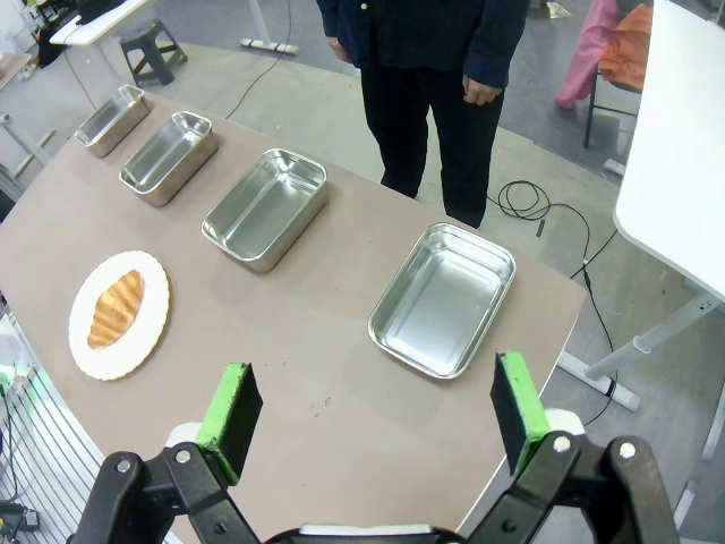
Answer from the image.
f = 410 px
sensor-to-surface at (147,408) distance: 20.4 inches
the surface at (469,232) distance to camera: 20.0 inches
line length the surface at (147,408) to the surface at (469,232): 20.2 inches
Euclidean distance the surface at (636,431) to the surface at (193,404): 54.5 inches
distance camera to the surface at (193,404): 20.3 inches
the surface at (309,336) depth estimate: 21.1 inches
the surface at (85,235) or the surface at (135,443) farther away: The surface at (85,235)
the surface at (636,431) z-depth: 44.7 inches
